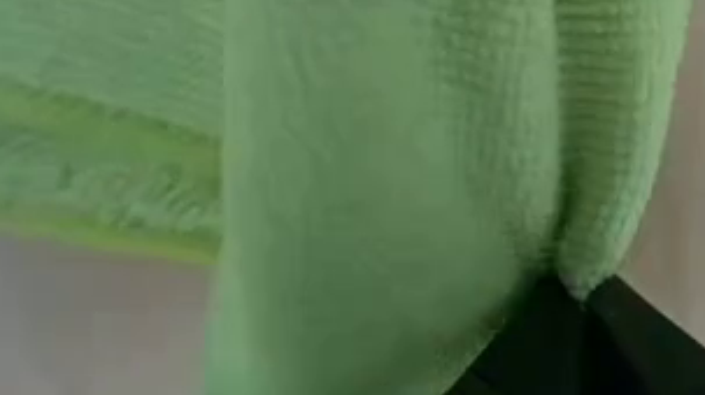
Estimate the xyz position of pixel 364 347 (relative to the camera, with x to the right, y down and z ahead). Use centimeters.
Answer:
(0.2, 2.0, 10.2)

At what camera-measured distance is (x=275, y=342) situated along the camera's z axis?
104 millimetres

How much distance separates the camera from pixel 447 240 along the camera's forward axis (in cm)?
9.8

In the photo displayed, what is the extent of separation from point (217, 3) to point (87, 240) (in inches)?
1.49

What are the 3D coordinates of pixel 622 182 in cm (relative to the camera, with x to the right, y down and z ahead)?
(3.5, -0.2, 9.4)

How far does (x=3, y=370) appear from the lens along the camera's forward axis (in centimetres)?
12.3

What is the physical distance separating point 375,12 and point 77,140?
46mm

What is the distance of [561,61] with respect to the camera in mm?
94

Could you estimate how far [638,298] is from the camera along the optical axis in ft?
0.30

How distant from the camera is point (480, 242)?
0.321 ft

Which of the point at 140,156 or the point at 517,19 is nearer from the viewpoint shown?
the point at 517,19

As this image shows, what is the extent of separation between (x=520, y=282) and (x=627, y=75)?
0.03 meters

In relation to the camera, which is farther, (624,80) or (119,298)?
(119,298)

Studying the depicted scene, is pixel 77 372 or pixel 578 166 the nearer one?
pixel 578 166

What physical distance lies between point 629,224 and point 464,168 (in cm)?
2.4

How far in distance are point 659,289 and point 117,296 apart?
8.4 centimetres

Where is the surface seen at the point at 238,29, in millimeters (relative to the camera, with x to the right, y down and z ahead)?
(-14, -22, 101)

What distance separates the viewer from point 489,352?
0.08 metres

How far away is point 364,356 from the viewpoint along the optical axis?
0.10 metres

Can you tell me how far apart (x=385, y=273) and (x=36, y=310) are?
5.4 centimetres

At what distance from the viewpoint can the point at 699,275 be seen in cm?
11.8
